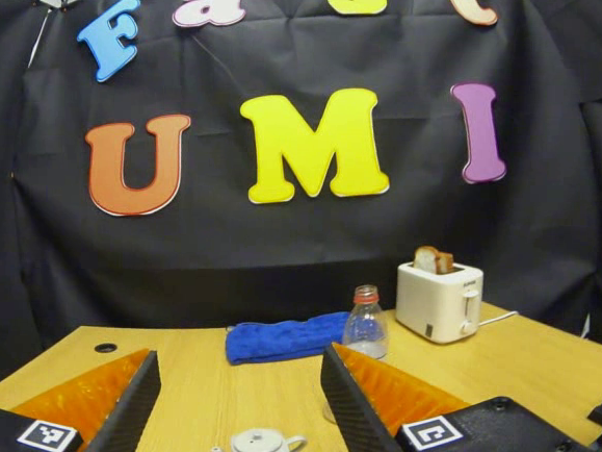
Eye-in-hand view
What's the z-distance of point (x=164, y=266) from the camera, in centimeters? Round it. Approx. 77 centimeters
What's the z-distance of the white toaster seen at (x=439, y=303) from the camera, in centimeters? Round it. Approx. 60 centimeters
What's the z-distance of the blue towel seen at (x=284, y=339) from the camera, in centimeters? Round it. Approx. 67 centimeters
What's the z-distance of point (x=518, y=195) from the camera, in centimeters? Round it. Approx. 78 centimeters
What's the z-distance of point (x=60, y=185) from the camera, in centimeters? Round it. Approx. 74 centimeters
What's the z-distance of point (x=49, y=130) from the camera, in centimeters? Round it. Approx. 74 centimeters
